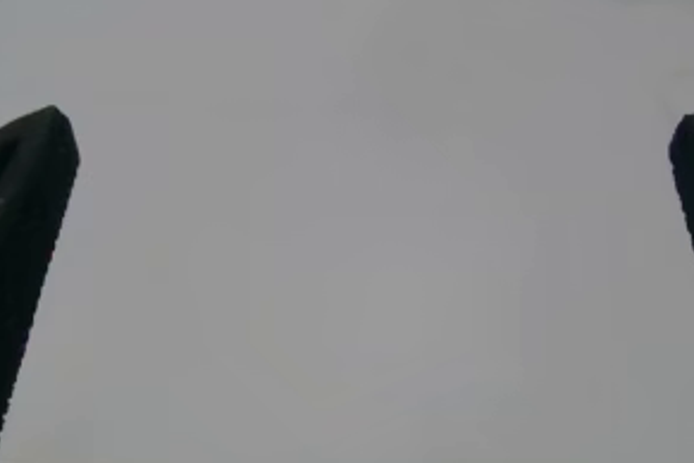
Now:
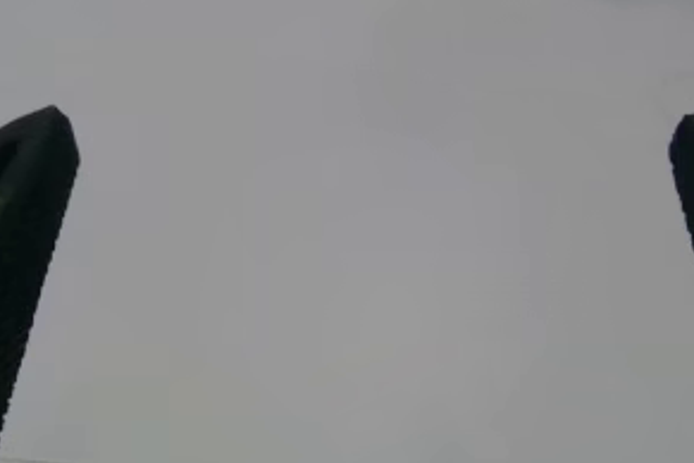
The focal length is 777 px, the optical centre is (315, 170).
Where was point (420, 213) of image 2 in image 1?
[422, 214]
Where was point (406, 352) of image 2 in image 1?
[408, 355]
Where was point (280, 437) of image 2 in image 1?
[280, 442]
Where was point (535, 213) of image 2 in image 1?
[538, 214]
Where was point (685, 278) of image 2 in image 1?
[689, 280]
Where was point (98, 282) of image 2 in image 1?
[97, 285]
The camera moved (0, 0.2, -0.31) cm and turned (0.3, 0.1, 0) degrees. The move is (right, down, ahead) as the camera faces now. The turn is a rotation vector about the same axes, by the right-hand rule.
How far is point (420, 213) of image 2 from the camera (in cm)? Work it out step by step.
Same point in image 1: (422, 214)
Lens distortion: small
With the camera's turn undone = (422, 214) rotated by (-0.3, -0.1, 0) degrees = (421, 218)
Shift in y = 218 - 213 = 5 px, too small to triangulate
Depth: about 31.6 cm
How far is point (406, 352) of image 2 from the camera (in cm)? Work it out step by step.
Same point in image 1: (408, 355)
Lens distortion: small
With the camera's turn undone = (408, 355) rotated by (-0.3, -0.1, 0) degrees = (407, 359)
Shift in y = 359 - 352 = 7 px, too small to triangulate
Depth: about 26.6 cm
